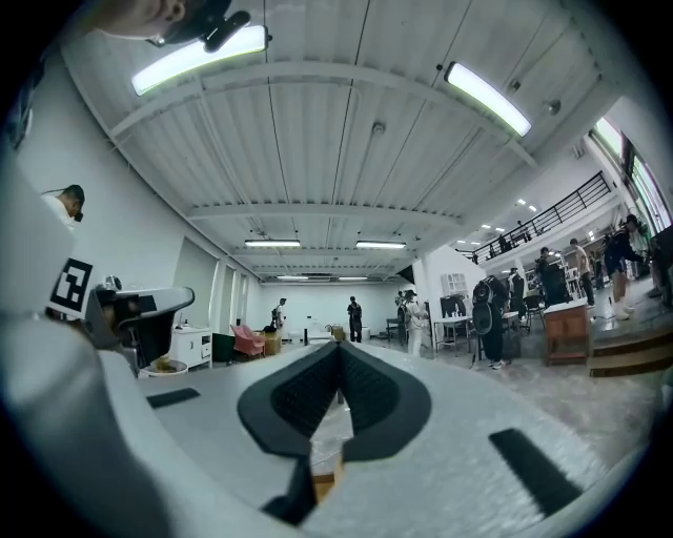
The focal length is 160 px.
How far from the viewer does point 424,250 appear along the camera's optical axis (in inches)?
165.44

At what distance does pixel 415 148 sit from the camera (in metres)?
1.55

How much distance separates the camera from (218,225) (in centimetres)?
286.7

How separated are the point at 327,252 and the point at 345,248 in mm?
513

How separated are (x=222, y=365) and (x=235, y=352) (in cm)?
71.3

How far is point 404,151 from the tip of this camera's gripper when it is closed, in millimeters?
2221

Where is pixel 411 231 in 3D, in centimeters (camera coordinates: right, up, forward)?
(174.3, 75.7, 352.2)

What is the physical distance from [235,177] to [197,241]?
201.6cm

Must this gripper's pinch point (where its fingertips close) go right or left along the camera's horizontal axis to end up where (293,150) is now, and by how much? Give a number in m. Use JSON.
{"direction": "left", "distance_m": 0.518}

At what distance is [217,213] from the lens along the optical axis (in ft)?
7.36

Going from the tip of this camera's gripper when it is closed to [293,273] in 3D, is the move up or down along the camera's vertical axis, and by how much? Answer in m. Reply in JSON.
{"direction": "down", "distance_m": 0.319}

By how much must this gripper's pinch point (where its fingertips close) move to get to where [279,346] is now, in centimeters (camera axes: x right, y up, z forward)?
(-180.2, -247.6, 420.3)

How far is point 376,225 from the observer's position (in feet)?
10.73

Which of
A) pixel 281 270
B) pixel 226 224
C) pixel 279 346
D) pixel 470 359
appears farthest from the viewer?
pixel 281 270

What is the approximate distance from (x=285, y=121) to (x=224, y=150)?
862 mm

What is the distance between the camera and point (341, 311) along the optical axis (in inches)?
234.16

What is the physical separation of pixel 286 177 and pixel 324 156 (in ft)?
2.03

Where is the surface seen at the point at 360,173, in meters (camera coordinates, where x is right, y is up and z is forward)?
(0.295, 1.228, 1.978)

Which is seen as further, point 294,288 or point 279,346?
point 294,288

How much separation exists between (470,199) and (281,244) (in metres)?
3.83

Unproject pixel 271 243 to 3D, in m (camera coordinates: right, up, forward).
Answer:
(-1.390, 0.421, 3.121)

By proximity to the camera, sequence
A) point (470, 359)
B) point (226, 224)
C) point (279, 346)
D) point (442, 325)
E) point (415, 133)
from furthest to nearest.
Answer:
1. point (279, 346)
2. point (442, 325)
3. point (226, 224)
4. point (470, 359)
5. point (415, 133)

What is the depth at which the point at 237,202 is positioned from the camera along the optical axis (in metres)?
2.32

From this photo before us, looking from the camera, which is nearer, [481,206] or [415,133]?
[415,133]

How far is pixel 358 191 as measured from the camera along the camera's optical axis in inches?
90.87

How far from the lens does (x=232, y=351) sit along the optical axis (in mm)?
2846

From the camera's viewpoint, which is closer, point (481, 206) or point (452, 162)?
point (452, 162)
